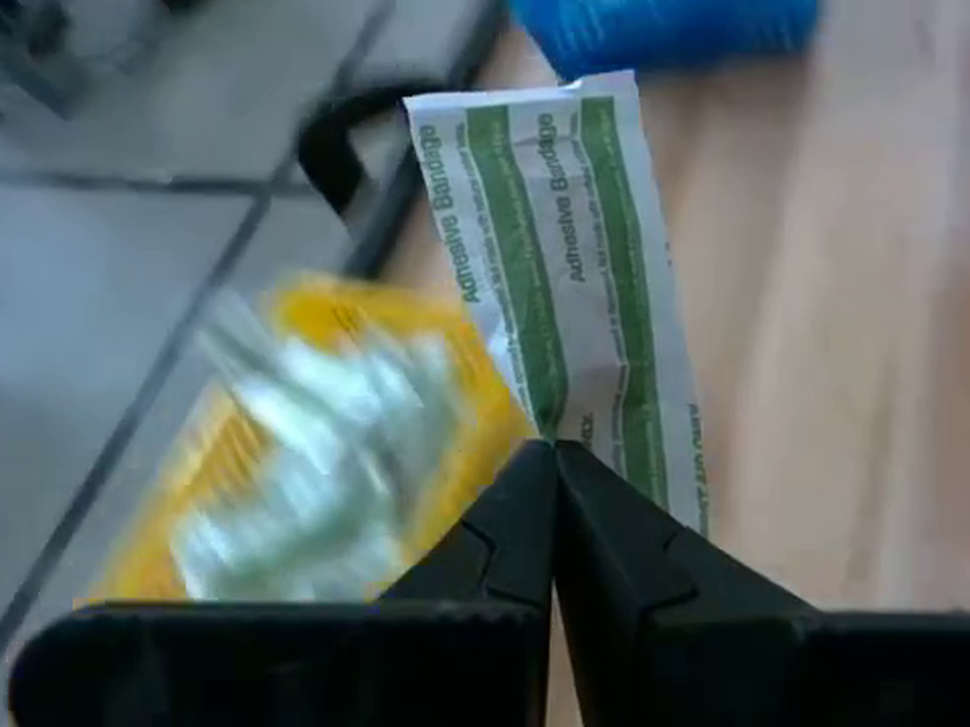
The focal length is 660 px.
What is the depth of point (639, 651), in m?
0.064
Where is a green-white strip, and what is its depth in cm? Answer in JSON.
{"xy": [643, 433], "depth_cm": 11.3}
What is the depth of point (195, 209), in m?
1.996
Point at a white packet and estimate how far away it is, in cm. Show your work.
Location: (536, 154)
Edge pixels: (481, 331), (673, 291)
Size in the image = √((673 − 481)² + (331 − 291)²) = 196 px
Real size ≈ 3.3 cm
Distance from the camera = focal length × real size / size in the image = 660 × 3.3 / 196 = 11.1 cm
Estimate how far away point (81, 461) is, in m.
1.619
